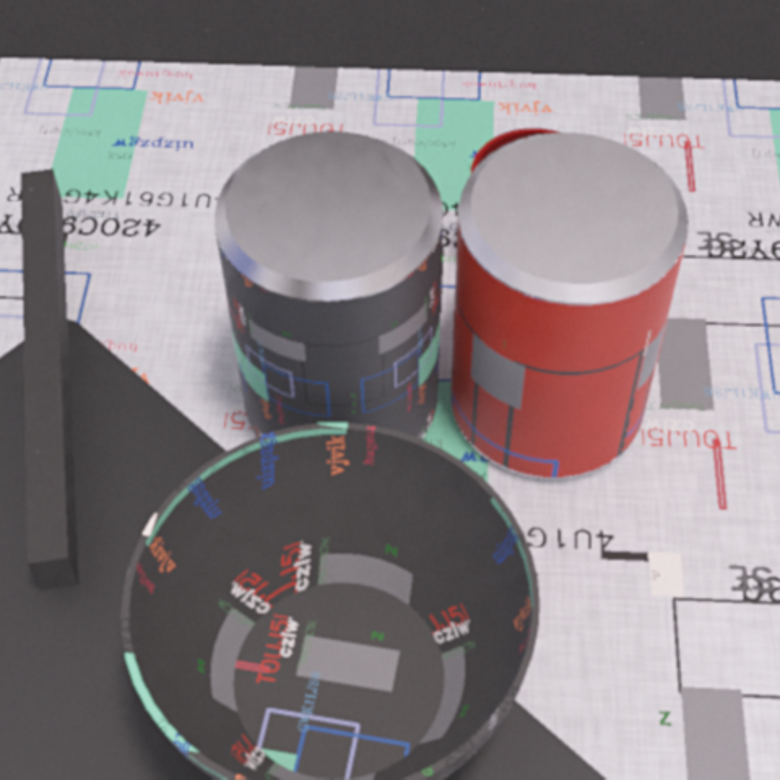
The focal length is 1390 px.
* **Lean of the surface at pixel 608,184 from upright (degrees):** 90
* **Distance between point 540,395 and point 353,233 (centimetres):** 9
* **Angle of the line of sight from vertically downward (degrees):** 36
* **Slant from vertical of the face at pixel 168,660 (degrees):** 24
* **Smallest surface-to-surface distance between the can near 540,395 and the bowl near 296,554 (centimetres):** 4
